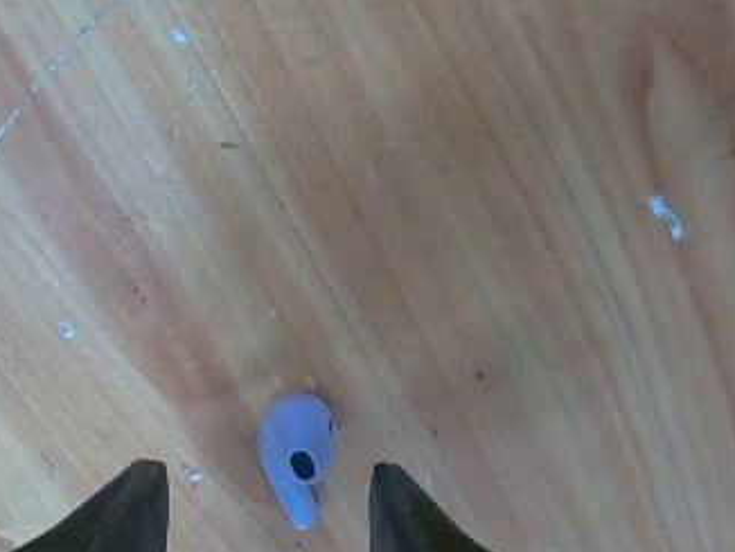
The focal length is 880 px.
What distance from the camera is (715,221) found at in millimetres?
145

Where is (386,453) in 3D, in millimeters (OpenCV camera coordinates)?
(4, 34, 167)

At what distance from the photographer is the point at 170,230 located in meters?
0.14

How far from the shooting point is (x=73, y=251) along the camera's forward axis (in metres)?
0.15

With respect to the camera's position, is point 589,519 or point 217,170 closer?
point 217,170

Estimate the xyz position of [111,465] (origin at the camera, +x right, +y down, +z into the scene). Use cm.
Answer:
(-5.1, 3.8, 16.9)

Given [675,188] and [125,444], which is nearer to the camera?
[675,188]

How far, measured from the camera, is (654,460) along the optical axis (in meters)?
0.17

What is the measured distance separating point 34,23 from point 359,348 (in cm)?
7.4

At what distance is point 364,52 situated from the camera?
0.13m

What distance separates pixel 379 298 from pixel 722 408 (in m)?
0.07

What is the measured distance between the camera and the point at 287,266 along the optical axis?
14.8 centimetres

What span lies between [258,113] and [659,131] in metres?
0.06

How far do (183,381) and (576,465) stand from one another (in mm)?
76

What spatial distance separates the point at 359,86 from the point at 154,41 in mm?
31

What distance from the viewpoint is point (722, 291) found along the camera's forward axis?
0.15 metres

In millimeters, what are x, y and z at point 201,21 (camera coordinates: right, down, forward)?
(-24, -37, 130)

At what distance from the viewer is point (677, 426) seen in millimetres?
164

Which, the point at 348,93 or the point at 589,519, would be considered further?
the point at 589,519

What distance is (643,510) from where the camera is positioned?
0.572 ft

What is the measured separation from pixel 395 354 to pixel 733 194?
0.197 ft
